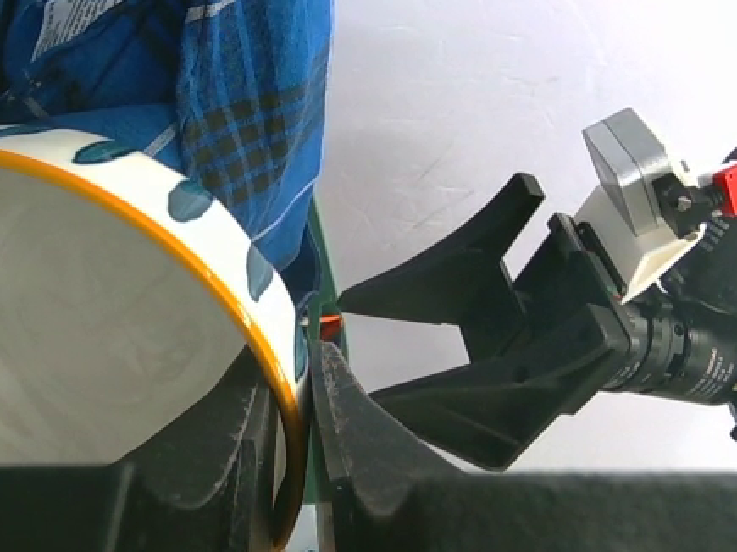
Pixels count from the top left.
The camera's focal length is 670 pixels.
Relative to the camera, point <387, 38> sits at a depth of 56.0 cm.
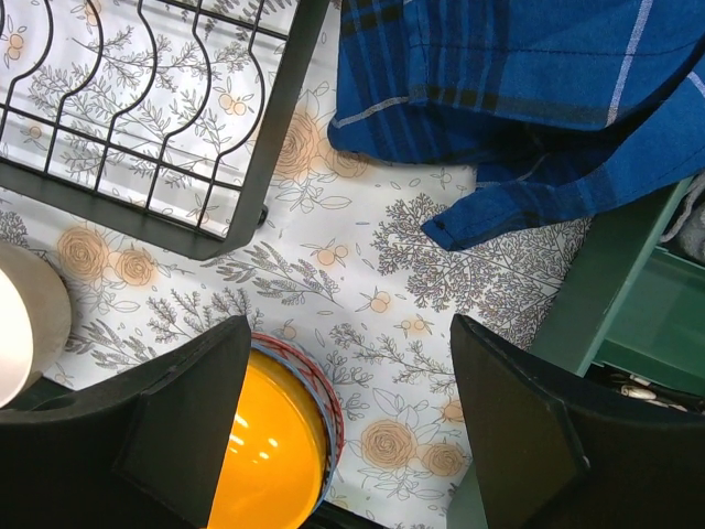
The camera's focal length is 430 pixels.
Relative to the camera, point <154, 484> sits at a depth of 8.0 cm.
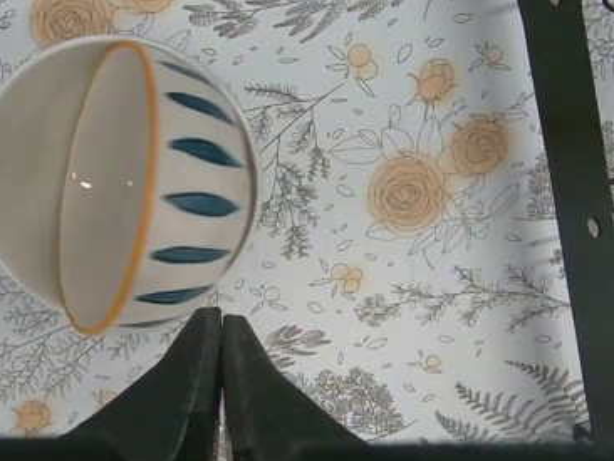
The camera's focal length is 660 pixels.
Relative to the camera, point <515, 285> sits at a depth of 35.3 cm.
